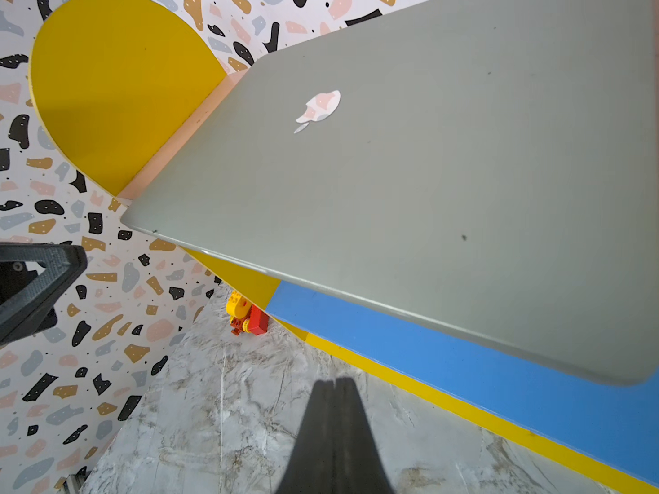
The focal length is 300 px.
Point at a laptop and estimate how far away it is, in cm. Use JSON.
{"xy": [421, 165], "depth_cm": 12.5}
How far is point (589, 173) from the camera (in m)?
0.093
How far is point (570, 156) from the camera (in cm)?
9.9
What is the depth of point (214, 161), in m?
0.223
